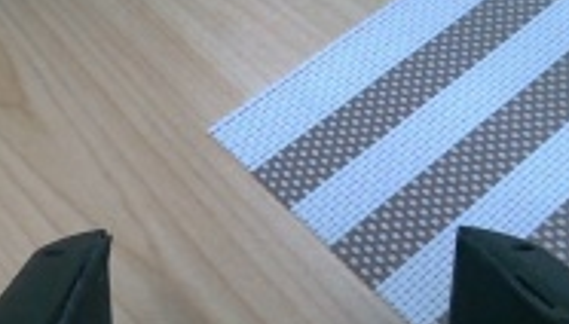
<question>i need the depth for point [487, 157]
[mm] A rough figure will do.</question>
<answer>About 132 millimetres.</answer>
<question>Work out how far point [249, 157] is from the camera's viewpoint. [mm] A rough figure will do.</question>
<answer>About 132 millimetres.</answer>
<question>Of point [261, 267] and point [84, 108], is the latter farther from the camera?</question>
<answer>Yes.</answer>
<question>Let me know the depth of point [47, 7]. [mm] A rough figure will do.</question>
<answer>About 158 millimetres.</answer>
<question>Is point [454, 47] more distant from the camera than 90 millimetres?</question>
<answer>Yes.</answer>
<question>Checking: how far is point [249, 157] from point [194, 93]? [mm] A rough figure will do.</question>
<answer>About 21 millimetres.</answer>
<question>What depth does the camera see point [194, 93] at? [mm] A rough figure will do.</question>
<answer>About 142 millimetres.</answer>
